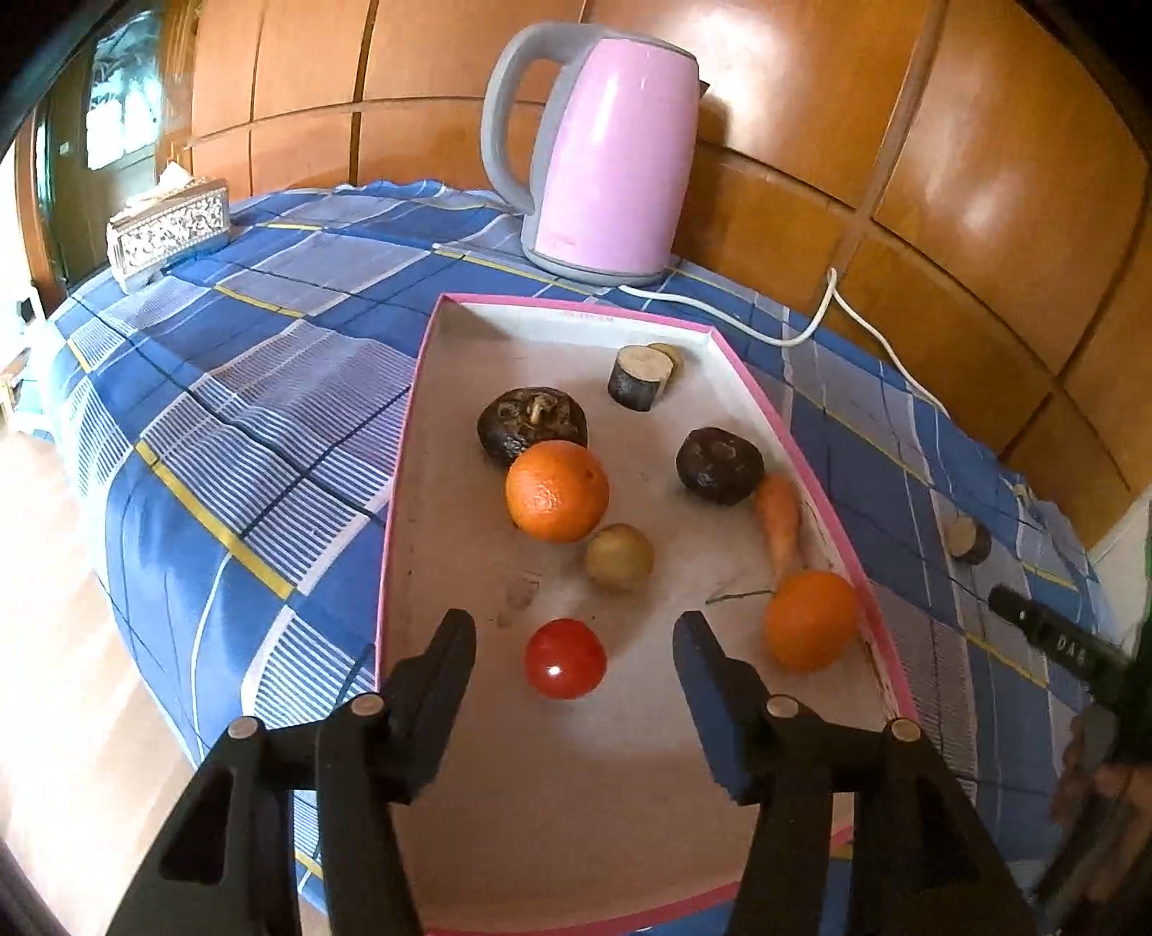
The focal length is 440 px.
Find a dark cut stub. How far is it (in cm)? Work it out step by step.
Pixel: (641, 378)
Opposite edges: (614, 364), (662, 388)
Size in the image = √((662 − 614)² + (388 − 364)²) = 54 px
True size ≈ 2.9 cm
Depth = focal length × true size ÷ size in the image = 440 × 2.9 ÷ 54 = 23.6 cm
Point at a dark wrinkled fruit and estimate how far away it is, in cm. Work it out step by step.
Pixel: (531, 425)
Opposite edges: (478, 438), (581, 408)
Size in the image = √((581 − 478)² + (438 − 408)²) = 107 px
True size ≈ 4.7 cm
Depth = focal length × true size ÷ size in the image = 440 × 4.7 ÷ 107 = 19.3 cm
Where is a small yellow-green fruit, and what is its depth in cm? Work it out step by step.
Pixel: (620, 556)
Opposite edges: (584, 551), (653, 565)
Size in the image = √((653 − 584)² + (565 − 551)²) = 70 px
True size ≈ 2.5 cm
Depth = focal length × true size ÷ size in the image = 440 × 2.5 ÷ 70 = 15.7 cm
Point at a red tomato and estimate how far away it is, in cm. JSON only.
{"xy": [564, 657], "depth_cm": 12.3}
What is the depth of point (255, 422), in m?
0.184
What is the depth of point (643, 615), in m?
0.163
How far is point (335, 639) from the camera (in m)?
0.133
